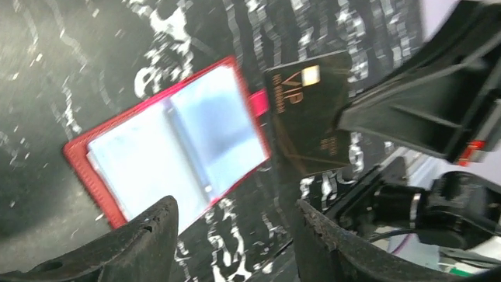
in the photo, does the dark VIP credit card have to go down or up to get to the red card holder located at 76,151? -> down
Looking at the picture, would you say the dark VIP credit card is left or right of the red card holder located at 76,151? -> right
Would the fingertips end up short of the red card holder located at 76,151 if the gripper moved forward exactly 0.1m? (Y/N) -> N
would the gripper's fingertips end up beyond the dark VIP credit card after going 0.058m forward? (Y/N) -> N
